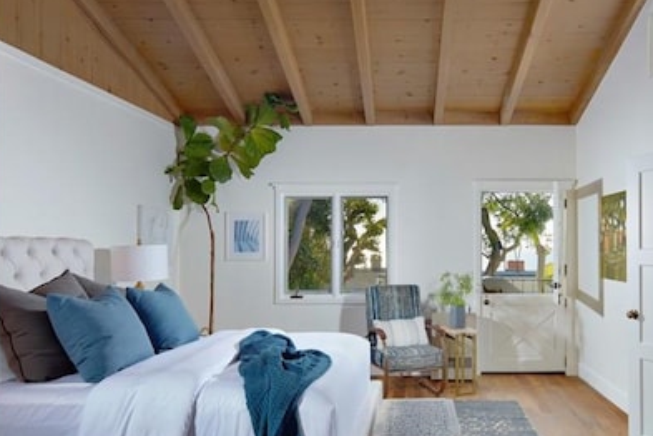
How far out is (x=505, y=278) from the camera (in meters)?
5.98

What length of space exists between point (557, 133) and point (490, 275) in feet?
5.38

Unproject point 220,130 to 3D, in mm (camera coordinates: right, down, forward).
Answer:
(-989, -830, 5836)

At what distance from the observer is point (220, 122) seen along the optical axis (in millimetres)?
5766

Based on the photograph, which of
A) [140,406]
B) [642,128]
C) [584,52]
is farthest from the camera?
[584,52]

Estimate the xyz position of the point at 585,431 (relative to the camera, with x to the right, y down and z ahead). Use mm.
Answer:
(1871, 1544, 3975)

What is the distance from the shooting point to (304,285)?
248 inches

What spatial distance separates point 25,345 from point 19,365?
10 cm

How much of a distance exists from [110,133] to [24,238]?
5.00 feet

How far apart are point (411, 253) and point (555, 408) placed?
2.14 m

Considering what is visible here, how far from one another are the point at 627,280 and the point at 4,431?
3754 mm

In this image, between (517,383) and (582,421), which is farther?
(517,383)

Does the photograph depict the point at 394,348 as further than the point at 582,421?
Yes

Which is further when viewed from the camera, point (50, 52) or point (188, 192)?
point (188, 192)

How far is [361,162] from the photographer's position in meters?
6.15

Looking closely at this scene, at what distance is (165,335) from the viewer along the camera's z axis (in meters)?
3.41

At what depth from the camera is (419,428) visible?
2.84 meters

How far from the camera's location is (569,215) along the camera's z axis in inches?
229

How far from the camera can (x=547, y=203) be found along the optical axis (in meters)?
5.95

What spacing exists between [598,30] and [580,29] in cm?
16

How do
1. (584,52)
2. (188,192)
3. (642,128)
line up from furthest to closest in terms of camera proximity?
(188,192) > (584,52) > (642,128)

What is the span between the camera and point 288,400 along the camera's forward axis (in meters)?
2.42

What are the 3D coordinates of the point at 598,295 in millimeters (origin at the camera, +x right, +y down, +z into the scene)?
(2463, 697, 5001)
